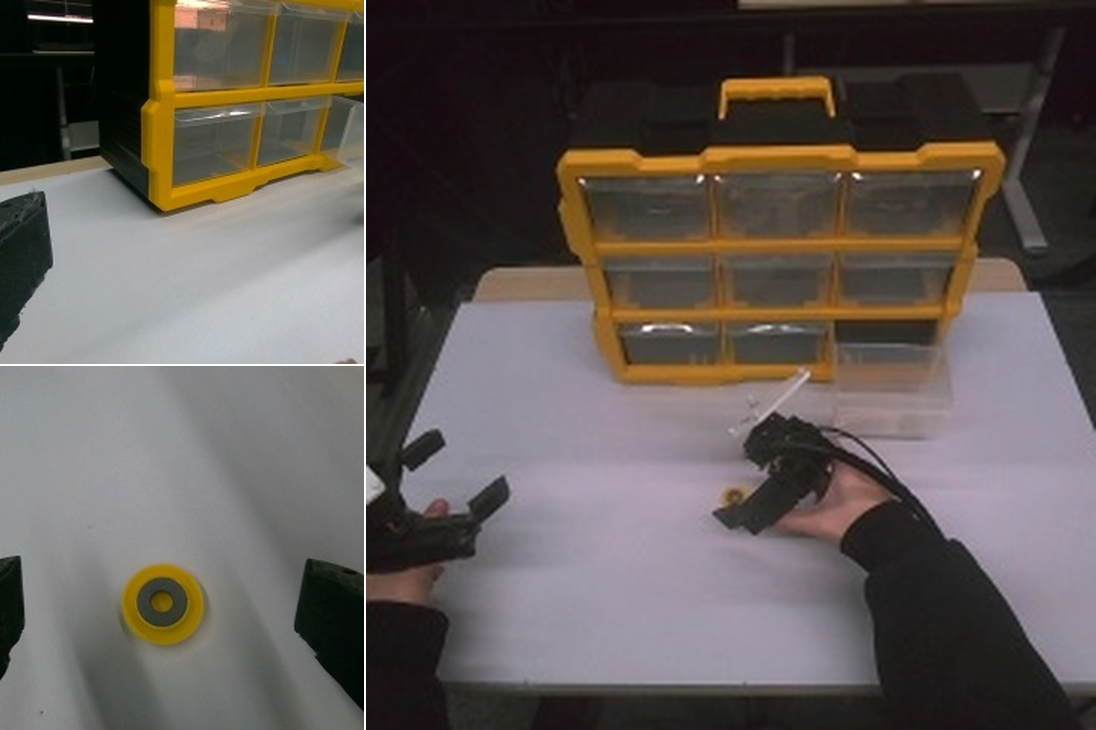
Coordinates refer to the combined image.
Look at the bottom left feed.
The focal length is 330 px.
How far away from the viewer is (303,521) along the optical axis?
5.62 inches

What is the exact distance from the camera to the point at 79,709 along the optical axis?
4.39 inches

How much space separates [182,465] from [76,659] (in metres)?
0.094

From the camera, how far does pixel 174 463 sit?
5.96 inches

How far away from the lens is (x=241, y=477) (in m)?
0.150

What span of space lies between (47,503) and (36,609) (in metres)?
0.048

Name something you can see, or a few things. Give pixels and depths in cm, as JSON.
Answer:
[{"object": "small yellow disc", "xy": [162, 603], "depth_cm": 12.4}]

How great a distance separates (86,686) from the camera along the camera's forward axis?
0.375 ft

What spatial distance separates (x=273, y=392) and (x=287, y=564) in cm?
8.8

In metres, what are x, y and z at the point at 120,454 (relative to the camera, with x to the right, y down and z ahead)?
(-0.029, -0.044, 0.152)

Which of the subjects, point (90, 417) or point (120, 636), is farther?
point (90, 417)

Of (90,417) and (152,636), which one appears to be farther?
(90,417)

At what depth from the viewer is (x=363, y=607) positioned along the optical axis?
0.075 meters

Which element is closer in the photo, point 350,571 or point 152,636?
point 350,571

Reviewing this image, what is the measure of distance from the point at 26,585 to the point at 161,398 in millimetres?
112

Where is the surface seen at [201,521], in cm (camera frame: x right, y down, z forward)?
(0.7, -1.1, 14.1)

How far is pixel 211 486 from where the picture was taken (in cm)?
14.8

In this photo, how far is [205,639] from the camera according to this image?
0.123 meters
